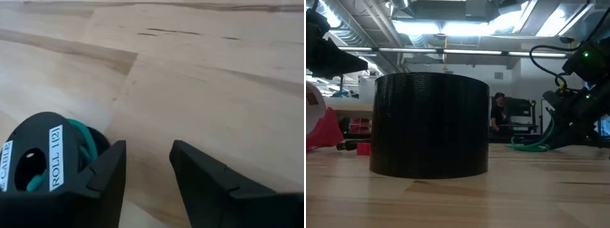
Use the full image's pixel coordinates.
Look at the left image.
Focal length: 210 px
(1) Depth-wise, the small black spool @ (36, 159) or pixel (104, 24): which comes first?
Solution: The small black spool @ (36, 159), by the look of it.
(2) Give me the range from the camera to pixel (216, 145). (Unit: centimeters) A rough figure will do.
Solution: It's about 10 cm away.
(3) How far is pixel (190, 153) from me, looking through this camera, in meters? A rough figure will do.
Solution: Depth: 0.09 m.
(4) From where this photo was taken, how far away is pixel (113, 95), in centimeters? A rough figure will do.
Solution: Roughly 14 cm from the viewpoint.
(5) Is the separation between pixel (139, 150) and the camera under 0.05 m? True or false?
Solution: false
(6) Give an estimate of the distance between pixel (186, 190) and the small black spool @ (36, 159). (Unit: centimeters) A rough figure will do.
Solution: Looks like 8 cm.
